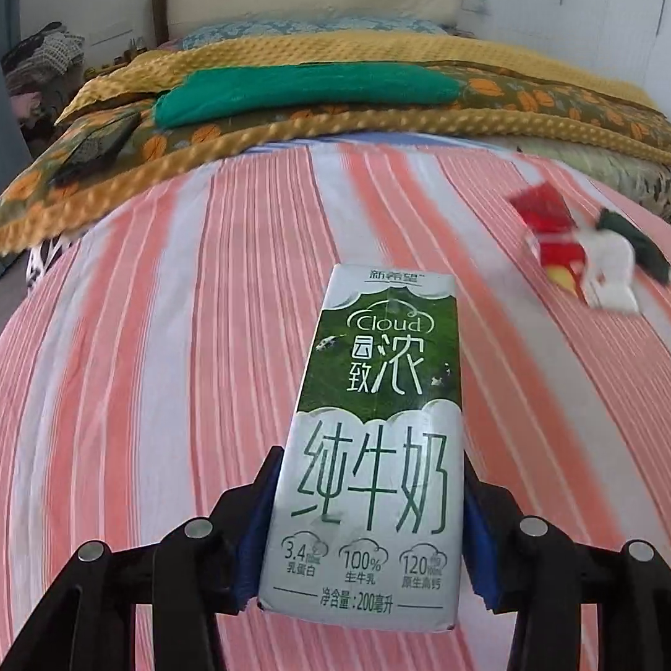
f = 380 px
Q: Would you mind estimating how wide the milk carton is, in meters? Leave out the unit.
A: 0.047
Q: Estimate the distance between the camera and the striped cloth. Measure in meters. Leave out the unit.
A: 0.171
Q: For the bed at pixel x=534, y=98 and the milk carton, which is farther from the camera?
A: bed
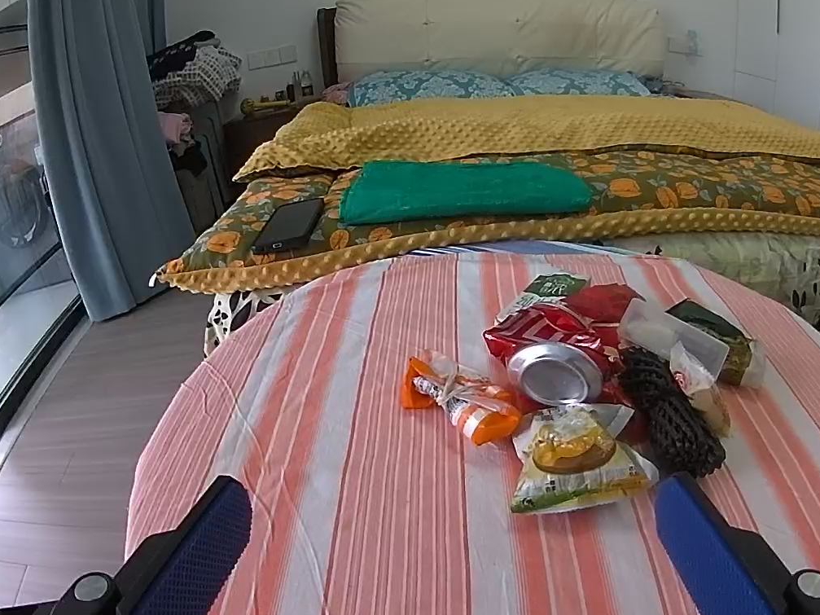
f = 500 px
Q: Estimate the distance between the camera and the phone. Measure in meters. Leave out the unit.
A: 0.641
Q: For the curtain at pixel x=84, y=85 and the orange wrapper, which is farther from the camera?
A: curtain
